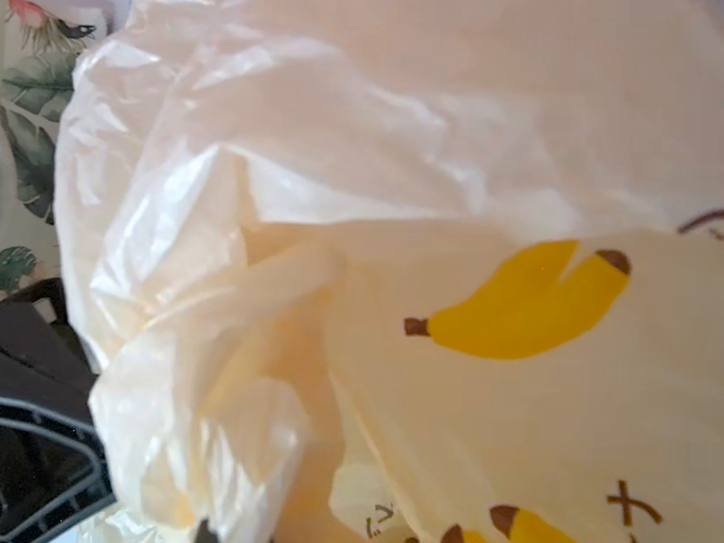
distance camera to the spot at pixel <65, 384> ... 14.8 cm
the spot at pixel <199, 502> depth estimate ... 8.6 cm
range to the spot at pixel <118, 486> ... 9.4 cm
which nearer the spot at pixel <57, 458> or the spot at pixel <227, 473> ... The spot at pixel <227, 473>
